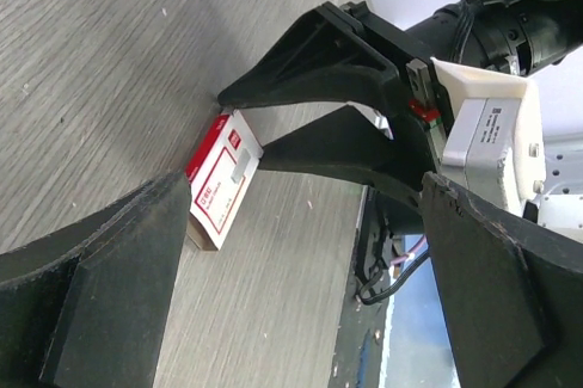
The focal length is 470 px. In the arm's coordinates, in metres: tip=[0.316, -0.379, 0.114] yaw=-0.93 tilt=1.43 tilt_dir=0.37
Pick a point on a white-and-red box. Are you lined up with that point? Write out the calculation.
White-and-red box: pixel (221, 170)
Going straight down, the gripper lands at: (89, 211)
Error right in the image ~ 0.069 m
Error up in the image ~ 0.035 m
Image right, in the arm's axes = (cos(yaw), sin(yaw)) = (cos(-0.93), sin(-0.93)) = (0.598, -0.802)
Image up, in the arm's axes = (-sin(yaw), cos(yaw)) = (0.802, 0.598)
Move = error right * image right + error up * image up = 0.069 * (0.598, -0.802) + 0.035 * (0.802, 0.598) = (0.069, -0.034) m
Target = tip + move = (0.316, -0.379) + (0.069, -0.034) = (0.385, -0.413) m
Length of the move = sqrt(0.069**2 + (-0.034)**2) = 0.077 m
Lined up (within 0.02 m)? 0.077 >= 0.02, so no
